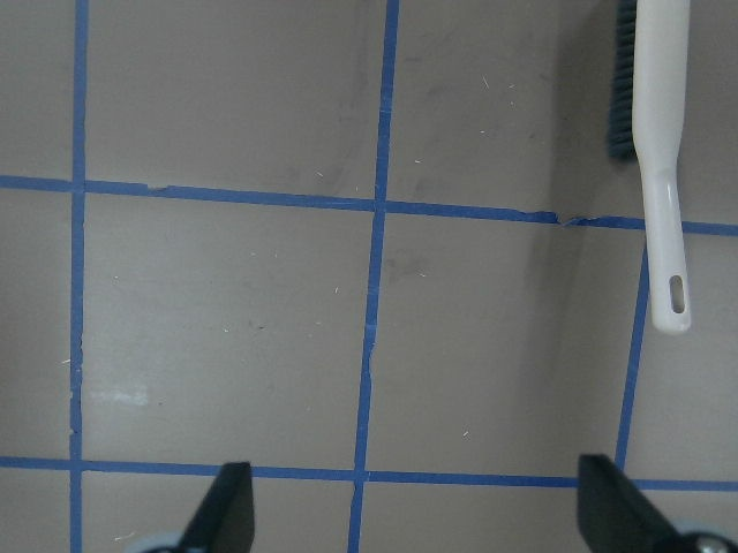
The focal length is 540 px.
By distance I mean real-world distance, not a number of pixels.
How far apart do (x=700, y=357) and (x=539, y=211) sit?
0.663 ft

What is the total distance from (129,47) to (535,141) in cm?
33.3

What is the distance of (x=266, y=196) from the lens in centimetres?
43.9

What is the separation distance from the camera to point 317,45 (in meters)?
0.425

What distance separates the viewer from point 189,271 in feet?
1.454

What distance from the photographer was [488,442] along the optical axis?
0.479m

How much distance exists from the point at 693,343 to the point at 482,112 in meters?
0.280

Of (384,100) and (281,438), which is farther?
(281,438)

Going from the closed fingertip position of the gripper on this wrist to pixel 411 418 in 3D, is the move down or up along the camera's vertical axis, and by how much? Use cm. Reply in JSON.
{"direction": "down", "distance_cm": 6.6}

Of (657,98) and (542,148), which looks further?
(542,148)

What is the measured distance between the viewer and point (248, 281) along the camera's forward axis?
1.467ft

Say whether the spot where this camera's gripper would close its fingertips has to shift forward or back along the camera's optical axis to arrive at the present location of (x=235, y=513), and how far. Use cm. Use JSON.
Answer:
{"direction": "back", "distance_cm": 3.1}

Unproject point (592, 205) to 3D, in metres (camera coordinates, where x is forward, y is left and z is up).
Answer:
(0.456, -0.189, 0.062)

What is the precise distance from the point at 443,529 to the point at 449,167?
325 mm

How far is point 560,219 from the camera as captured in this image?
1.495 feet

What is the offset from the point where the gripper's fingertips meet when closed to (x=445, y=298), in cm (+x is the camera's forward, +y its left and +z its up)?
(29.9, -5.2, 4.0)

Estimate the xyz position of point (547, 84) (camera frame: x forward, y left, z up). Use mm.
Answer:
(440, -145, 159)

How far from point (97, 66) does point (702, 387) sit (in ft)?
1.913

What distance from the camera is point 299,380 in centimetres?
46.1

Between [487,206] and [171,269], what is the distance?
268mm

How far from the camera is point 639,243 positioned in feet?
1.517

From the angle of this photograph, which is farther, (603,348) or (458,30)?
(603,348)

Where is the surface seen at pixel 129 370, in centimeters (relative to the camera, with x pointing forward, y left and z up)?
(45.2, 20.3, -7.8)

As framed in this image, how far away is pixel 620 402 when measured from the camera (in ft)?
1.578

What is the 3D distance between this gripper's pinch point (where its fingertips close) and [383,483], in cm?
34.2
